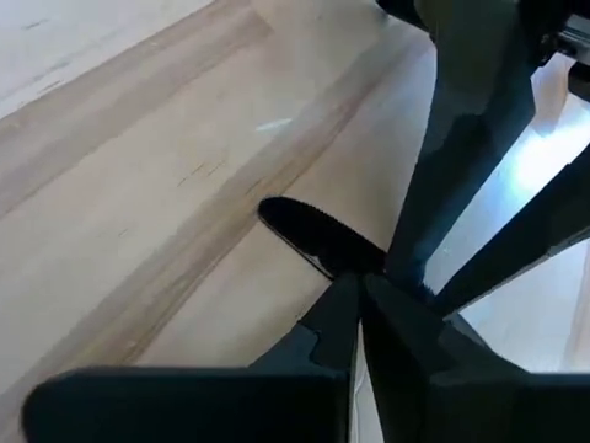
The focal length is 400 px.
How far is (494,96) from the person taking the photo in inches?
3.75

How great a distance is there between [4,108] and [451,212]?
117mm

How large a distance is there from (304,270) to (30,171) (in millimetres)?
74

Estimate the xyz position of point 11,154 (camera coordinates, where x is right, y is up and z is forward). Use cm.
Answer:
(-6.7, 1.6, 9.8)

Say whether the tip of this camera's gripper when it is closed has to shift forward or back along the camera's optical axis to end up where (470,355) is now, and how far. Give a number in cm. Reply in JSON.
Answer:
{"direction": "back", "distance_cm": 4.7}

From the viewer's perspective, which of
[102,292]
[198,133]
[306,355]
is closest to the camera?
[306,355]

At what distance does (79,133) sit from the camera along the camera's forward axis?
105 millimetres

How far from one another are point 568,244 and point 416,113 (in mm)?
82

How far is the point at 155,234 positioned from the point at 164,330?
0.025 m

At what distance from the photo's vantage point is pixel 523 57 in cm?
9.1

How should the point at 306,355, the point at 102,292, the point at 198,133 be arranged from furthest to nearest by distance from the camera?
the point at 198,133
the point at 102,292
the point at 306,355

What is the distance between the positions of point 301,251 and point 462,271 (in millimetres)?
46

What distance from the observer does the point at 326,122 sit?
138 millimetres

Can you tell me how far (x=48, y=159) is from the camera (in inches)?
3.97

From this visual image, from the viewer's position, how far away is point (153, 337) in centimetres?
9.7

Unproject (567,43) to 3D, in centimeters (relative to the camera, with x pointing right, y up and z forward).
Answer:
(7.0, 4.6, 9.8)

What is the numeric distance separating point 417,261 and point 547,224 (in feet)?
0.111

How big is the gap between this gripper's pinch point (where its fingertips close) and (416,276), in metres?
0.018

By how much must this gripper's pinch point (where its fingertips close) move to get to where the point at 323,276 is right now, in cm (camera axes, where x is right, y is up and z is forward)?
(-0.8, 0.4, 0.9)

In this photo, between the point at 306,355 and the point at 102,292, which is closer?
the point at 306,355

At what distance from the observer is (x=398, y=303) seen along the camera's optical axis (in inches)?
3.23

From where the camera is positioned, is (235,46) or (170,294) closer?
(170,294)

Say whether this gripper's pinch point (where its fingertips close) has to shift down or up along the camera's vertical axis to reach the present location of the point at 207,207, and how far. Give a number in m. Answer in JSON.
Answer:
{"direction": "up", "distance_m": 0.024}

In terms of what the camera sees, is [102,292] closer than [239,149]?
Yes

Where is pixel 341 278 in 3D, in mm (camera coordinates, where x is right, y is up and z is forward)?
(12, -14, 98)

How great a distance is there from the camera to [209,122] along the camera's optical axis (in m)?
0.121

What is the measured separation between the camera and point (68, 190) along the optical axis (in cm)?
10.1
